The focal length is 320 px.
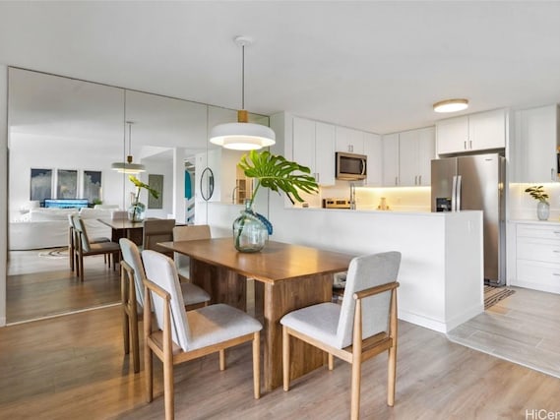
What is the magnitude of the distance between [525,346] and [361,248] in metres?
1.53

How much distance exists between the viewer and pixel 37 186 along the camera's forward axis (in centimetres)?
334

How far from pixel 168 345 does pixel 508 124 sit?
4648mm

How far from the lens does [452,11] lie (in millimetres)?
2003

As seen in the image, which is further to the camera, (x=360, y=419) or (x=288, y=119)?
(x=288, y=119)

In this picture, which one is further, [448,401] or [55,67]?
[55,67]

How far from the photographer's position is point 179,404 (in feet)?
5.96

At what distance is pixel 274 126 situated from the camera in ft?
15.3

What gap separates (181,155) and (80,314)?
2.09 metres

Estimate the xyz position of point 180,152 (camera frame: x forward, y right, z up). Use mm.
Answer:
(4189, -1271, 733)

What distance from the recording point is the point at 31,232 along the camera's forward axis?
3.35 meters

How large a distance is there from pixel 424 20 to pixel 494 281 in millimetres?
3602

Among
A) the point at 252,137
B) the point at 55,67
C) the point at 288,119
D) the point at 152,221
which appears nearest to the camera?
the point at 252,137

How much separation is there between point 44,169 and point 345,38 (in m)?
3.15

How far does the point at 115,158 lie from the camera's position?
359 centimetres

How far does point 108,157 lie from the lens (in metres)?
3.60

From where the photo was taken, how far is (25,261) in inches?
132

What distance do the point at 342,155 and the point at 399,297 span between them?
9.02 feet

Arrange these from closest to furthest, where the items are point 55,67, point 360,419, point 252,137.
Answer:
point 360,419
point 252,137
point 55,67

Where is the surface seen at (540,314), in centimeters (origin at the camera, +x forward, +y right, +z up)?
(312, 260, -104)

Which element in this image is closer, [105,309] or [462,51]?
[462,51]

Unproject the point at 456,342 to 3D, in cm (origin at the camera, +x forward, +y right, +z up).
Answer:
(253, 141, -106)

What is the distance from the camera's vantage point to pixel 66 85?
3.28 m
